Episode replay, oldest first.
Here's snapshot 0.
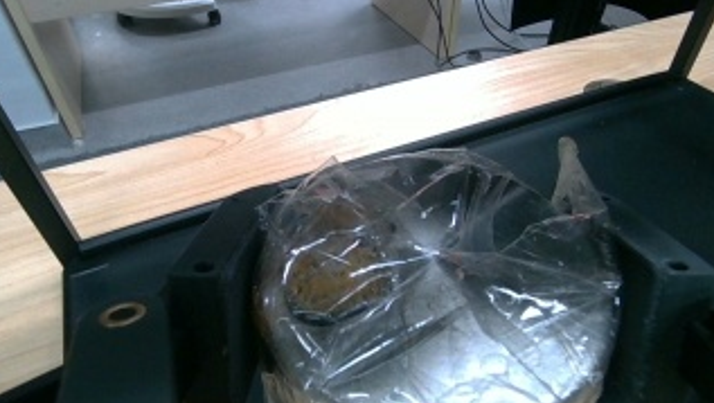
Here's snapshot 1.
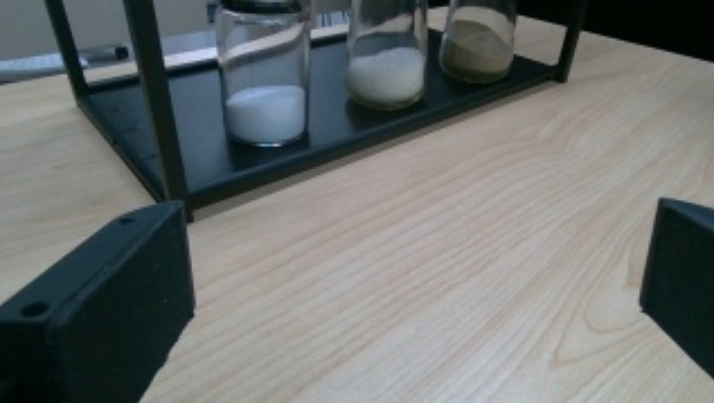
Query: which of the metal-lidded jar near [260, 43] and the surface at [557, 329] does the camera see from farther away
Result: the metal-lidded jar near [260, 43]
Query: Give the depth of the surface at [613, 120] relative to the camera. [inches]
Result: 16.4 inches
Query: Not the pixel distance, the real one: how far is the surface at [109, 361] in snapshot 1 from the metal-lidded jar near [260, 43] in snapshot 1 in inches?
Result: 10.2 inches
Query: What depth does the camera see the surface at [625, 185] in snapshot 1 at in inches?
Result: 12.9 inches
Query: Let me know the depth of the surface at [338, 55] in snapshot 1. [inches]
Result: 19.8 inches
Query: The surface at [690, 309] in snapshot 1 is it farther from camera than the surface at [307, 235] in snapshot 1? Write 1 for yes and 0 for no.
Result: 0
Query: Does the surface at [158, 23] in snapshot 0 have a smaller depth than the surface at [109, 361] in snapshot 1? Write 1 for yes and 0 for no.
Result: 0
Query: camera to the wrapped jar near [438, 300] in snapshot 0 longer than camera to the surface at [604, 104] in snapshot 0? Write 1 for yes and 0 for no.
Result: 0
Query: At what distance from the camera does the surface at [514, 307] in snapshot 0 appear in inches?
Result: 2.7 inches
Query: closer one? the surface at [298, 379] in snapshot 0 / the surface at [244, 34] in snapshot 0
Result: the surface at [298, 379] in snapshot 0
